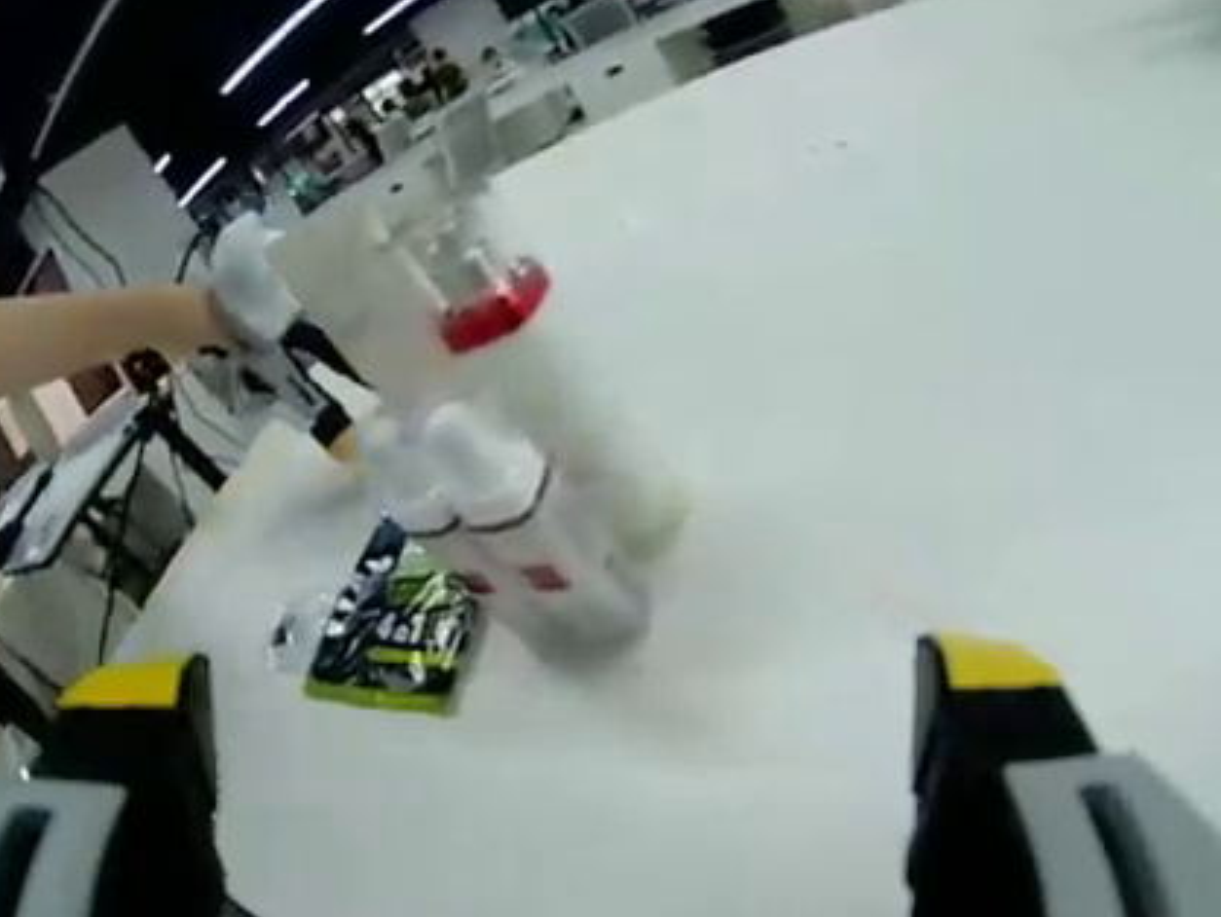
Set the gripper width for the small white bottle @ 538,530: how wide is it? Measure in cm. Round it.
4 cm

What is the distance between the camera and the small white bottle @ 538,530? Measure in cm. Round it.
19 cm

